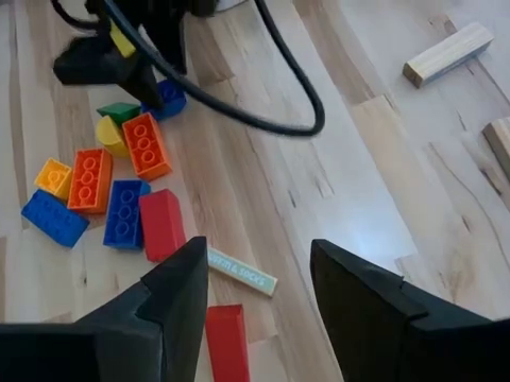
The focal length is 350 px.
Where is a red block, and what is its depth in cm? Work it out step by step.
Location: (226, 339)
Edge pixels: (208, 346), (245, 342)
Apparent size = sqrt((245 - 208)^2 + (346 - 342)^2) = 37 px
Actual size: about 3.0 cm
Distance from the camera = focal length * actual size / apparent size = 350 * 3.0 / 37 = 28.4 cm
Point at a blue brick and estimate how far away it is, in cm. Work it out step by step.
Location: (54, 219)
Edge pixels: (44, 232), (64, 204)
Apparent size = sqrt((64 - 44)^2 + (232 - 204)^2) = 34 px
Actual size: about 3.2 cm
Distance from the camera = focal length * actual size / apparent size = 350 * 3.2 / 34 = 32.9 cm
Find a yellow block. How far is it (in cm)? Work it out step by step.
Location: (108, 134)
Edge pixels: (98, 122), (127, 156)
Apparent size = sqrt((127 - 98)^2 + (156 - 122)^2) = 45 px
Actual size: about 4.5 cm
Distance from the camera = focal length * actual size / apparent size = 350 * 4.5 / 45 = 35.0 cm
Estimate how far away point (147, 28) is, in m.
0.326
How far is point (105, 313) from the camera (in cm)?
6.1
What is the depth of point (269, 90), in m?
0.362
